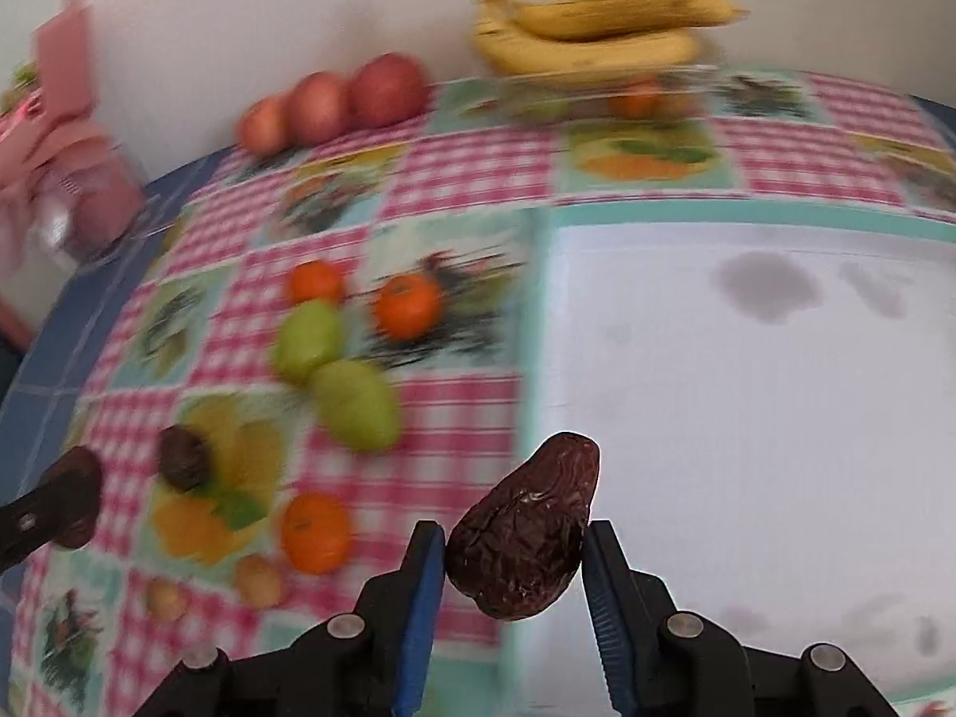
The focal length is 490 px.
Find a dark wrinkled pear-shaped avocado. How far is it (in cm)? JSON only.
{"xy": [512, 553], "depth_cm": 11.1}
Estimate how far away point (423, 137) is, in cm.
37.3
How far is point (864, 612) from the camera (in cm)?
14.2
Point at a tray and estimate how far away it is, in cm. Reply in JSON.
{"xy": [834, 418], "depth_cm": 18.2}
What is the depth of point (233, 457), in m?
0.24
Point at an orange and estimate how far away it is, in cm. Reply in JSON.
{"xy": [314, 522], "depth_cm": 18.5}
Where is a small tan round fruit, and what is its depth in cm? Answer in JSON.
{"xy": [261, 586], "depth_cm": 18.4}
